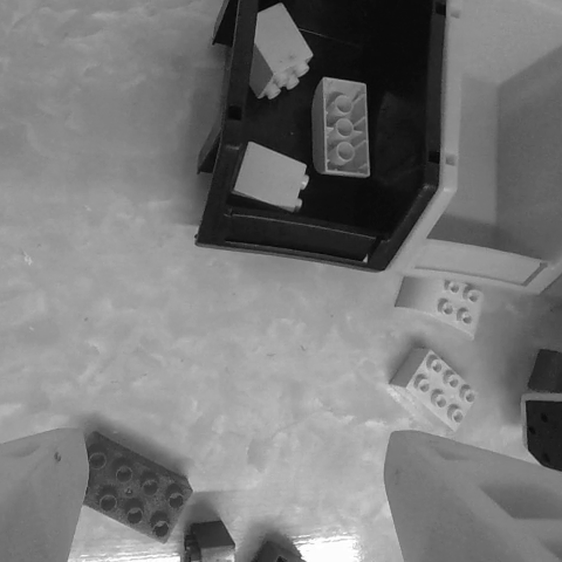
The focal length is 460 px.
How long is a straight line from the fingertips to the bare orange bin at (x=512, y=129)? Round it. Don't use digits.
thirty-six centimetres
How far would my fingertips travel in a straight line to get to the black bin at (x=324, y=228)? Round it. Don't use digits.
nineteen centimetres
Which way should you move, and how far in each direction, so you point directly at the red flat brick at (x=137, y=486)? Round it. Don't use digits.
five centimetres to the left, fifteen centimetres down
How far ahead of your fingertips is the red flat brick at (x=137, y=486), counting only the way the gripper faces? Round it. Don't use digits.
nine centimetres
